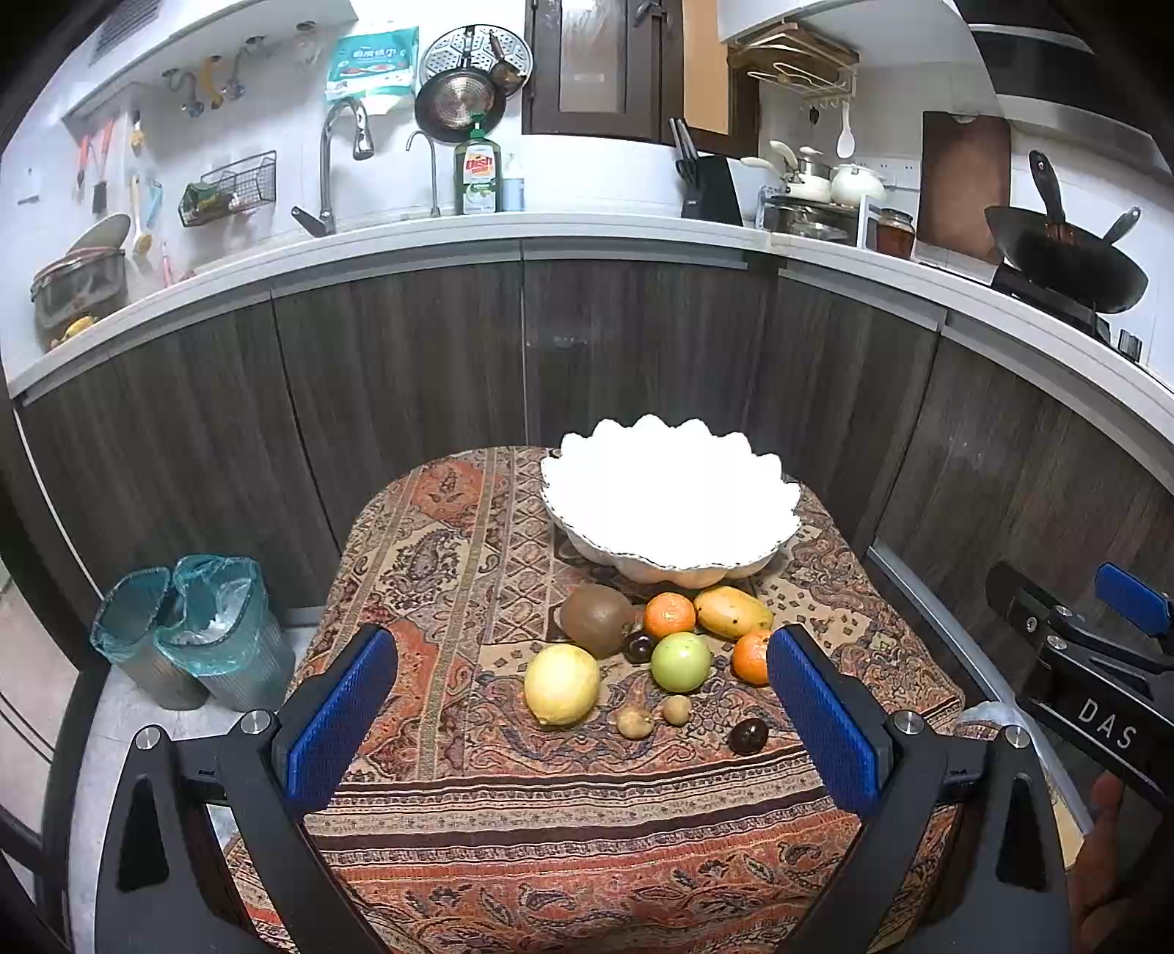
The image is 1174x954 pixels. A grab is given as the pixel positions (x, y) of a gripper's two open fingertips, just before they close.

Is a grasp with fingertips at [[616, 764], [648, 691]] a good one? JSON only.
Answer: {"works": true}

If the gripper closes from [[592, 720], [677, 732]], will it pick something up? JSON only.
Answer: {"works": false, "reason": "blocked"}

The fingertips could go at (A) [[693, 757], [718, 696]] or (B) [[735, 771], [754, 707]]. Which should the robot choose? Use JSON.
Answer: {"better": "B", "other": "misses"}

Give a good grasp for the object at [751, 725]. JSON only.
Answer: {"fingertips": [[721, 722], [773, 756]]}

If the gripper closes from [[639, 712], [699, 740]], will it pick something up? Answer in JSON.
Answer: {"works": false, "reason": "slips"}

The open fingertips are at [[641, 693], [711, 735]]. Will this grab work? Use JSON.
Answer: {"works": true}

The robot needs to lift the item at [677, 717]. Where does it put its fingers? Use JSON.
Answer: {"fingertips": [[649, 704], [702, 721]]}

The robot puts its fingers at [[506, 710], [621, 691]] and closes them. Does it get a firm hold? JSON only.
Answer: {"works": true}

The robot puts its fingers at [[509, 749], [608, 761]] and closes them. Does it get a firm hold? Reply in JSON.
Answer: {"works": false, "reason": "misses"}

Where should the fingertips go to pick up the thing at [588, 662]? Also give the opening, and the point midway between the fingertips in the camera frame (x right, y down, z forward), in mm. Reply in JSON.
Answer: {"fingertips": [[512, 694], [612, 692]], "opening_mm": 74, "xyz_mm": [-15, 145, 314]}

